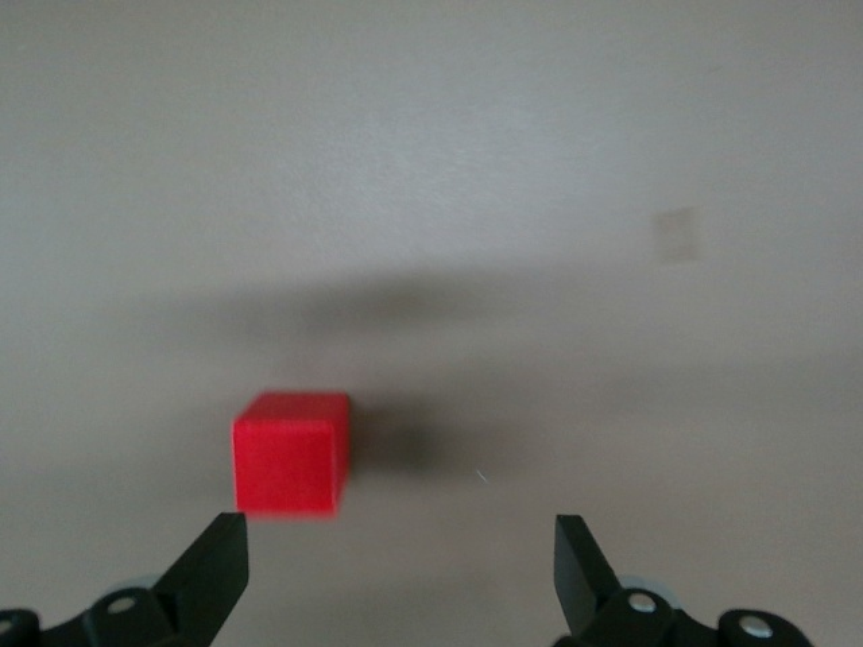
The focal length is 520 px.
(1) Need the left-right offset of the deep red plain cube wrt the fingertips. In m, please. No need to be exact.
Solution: Left 0.06 meters
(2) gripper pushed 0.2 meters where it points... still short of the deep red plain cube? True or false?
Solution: False
